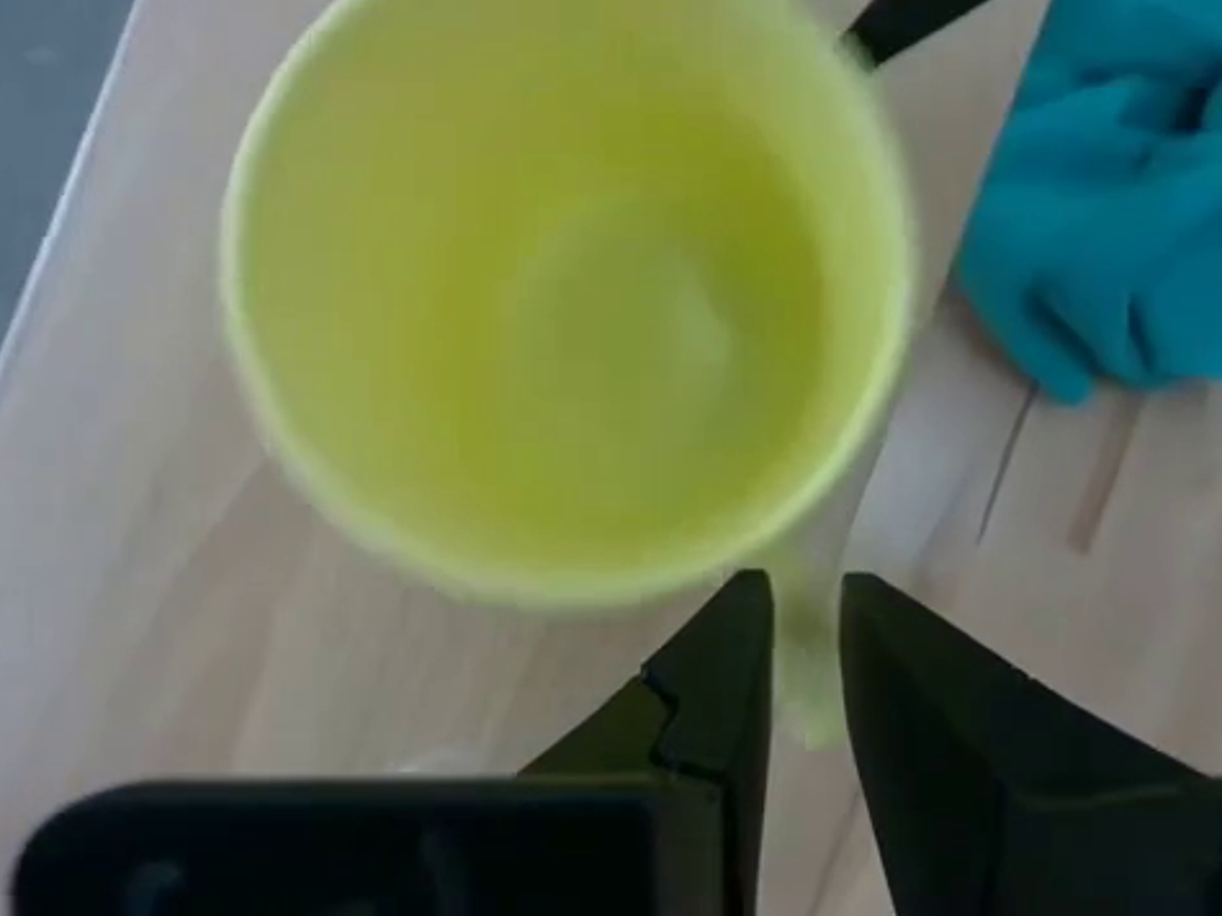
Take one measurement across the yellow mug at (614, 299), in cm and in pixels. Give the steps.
Real size ≈ 8.7 cm
Opposite edges: (225, 299), (909, 299)
Apparent size = 909 − 225 = 684 px
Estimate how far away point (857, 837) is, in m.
0.341
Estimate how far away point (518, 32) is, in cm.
12.2
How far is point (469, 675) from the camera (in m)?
0.193
